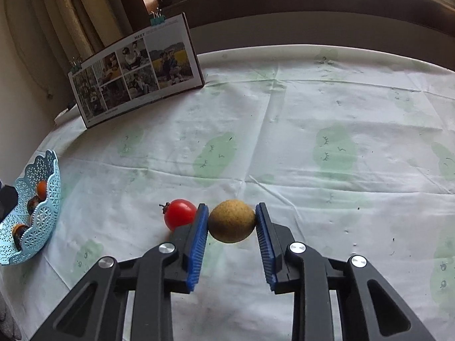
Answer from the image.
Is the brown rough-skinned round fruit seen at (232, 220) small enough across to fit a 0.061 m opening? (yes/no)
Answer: Yes
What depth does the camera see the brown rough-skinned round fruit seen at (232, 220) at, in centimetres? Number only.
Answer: 10.9
